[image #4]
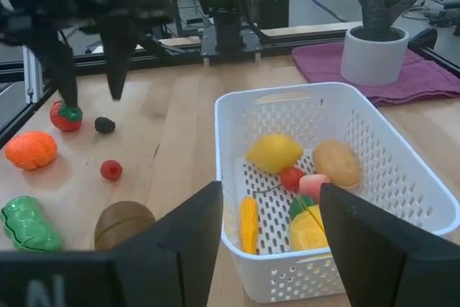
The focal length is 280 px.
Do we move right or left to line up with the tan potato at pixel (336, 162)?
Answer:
Right.
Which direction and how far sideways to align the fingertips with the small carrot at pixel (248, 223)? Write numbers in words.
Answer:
One centimetre left.
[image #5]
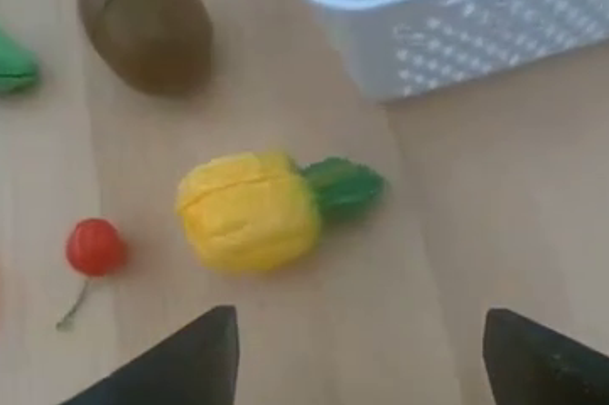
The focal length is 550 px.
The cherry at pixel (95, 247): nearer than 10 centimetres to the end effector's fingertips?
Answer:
No.
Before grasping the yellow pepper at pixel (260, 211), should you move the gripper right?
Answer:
No.
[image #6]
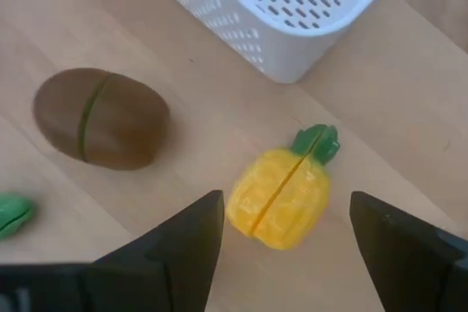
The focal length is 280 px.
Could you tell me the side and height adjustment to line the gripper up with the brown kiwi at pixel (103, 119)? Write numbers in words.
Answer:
Nine centimetres left / two centimetres up.
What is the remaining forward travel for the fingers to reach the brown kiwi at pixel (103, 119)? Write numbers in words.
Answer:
Four centimetres.
